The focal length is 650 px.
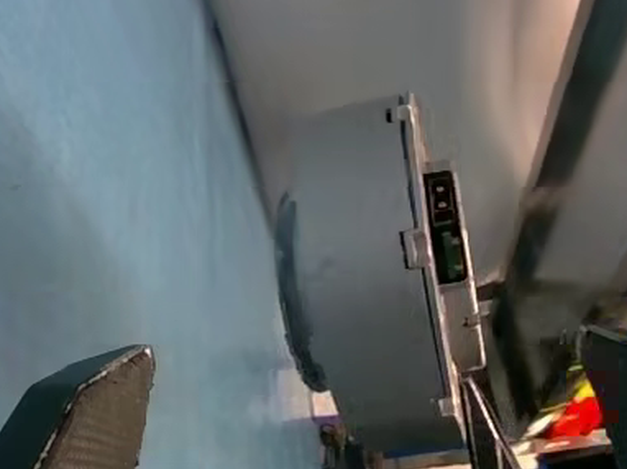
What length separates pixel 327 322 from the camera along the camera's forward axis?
109 millimetres

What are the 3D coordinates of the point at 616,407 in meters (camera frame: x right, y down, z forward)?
(0.046, 0.026, 0.096)

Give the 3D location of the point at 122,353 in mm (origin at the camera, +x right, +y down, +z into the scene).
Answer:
(-29, 18, 96)

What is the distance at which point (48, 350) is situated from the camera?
192 mm

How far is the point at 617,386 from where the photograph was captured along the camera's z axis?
0.309 ft

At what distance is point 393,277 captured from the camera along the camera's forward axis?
0.106m

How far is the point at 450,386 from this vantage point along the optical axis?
0.113 metres

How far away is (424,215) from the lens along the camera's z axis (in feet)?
0.352

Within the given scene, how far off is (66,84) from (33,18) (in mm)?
28

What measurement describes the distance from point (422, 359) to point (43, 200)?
14.7 centimetres

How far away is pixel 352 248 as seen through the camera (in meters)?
0.107

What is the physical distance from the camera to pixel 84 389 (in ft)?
0.254

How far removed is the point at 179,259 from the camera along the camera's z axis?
0.373m

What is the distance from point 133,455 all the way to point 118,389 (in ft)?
0.043

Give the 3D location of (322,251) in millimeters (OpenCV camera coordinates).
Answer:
(1, 3, 108)

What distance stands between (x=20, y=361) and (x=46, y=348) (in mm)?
17

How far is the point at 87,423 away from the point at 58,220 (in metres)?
0.153
